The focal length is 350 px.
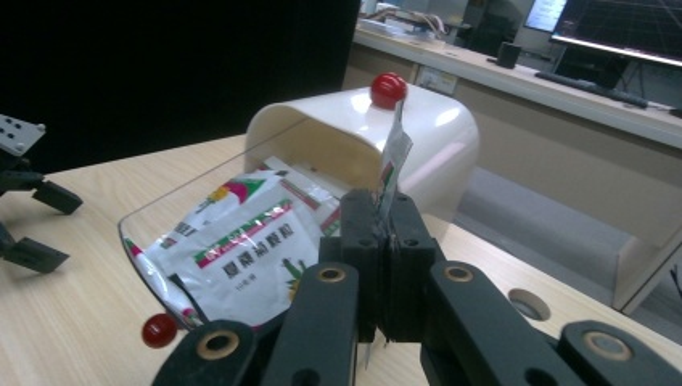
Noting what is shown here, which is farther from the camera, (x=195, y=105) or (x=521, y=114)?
(x=521, y=114)

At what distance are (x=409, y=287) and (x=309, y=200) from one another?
175 mm

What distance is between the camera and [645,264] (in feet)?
4.331

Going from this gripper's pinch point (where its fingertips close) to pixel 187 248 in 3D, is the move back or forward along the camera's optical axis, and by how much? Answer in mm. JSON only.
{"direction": "forward", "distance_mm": 52}

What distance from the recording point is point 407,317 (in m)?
0.079

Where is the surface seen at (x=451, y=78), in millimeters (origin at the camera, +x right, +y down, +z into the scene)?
(485, -502, 1526)

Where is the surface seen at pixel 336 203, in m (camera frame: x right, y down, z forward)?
(-0.002, 0.008, 0.248)

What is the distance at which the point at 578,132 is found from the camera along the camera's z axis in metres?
1.323

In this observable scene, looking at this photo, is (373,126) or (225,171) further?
(225,171)

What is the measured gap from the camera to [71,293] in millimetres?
311

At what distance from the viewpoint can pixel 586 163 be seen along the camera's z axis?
1340mm

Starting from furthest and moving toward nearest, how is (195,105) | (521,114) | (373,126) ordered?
(521,114), (195,105), (373,126)

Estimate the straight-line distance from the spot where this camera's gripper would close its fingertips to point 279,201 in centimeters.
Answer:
9.6

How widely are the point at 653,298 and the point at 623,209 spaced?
1.655ft

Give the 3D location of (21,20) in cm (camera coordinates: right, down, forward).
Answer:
(-58.0, -31.5, 63.5)

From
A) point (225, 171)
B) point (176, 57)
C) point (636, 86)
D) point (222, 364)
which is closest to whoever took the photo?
point (222, 364)

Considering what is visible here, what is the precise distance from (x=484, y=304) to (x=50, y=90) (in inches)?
36.27

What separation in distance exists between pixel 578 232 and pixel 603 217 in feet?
1.874

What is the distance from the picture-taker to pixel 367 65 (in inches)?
68.73

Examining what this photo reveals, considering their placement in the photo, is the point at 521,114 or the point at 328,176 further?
the point at 521,114

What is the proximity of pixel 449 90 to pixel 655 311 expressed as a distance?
1.241m

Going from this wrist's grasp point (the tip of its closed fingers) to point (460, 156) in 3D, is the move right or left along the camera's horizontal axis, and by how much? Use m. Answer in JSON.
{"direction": "right", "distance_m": 0.083}

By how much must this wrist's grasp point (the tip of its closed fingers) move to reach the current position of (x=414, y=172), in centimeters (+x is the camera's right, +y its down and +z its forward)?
(3.4, -1.8, 9.0)

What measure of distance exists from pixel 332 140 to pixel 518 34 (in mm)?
4194

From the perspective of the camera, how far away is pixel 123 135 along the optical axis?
85.6 cm

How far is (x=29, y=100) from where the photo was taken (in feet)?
2.262

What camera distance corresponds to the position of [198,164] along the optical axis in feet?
1.760
